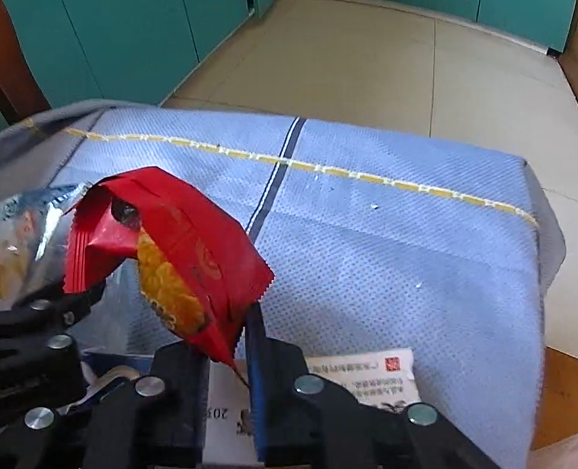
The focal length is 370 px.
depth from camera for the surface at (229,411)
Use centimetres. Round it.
around 12 centimetres
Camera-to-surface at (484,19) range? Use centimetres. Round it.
around 118 centimetres
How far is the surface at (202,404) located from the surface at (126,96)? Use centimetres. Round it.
around 85 centimetres
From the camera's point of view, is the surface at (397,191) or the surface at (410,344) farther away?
the surface at (397,191)
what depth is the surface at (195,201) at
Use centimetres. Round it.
around 10 centimetres
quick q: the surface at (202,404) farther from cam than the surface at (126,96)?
no
